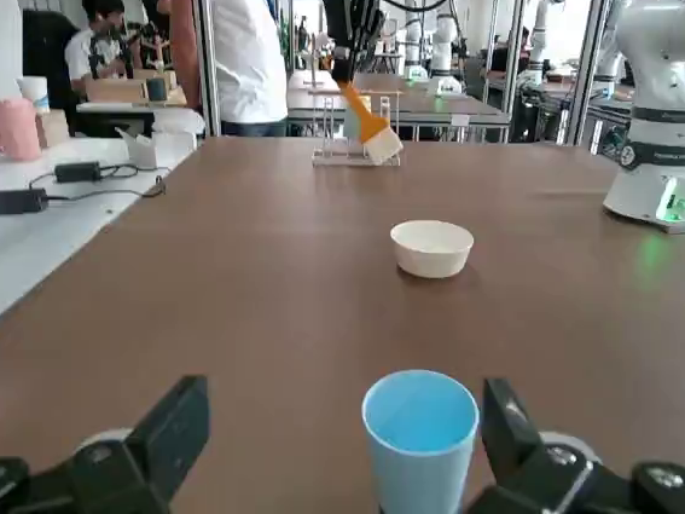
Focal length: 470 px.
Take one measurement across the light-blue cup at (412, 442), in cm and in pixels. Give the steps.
True size: about 6.4 cm
Opposite edges: (369, 442), (474, 442)
Apparent size = 474 - 369 = 105 px
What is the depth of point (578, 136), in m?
1.609
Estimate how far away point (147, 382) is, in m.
0.439
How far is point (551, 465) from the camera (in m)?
0.092
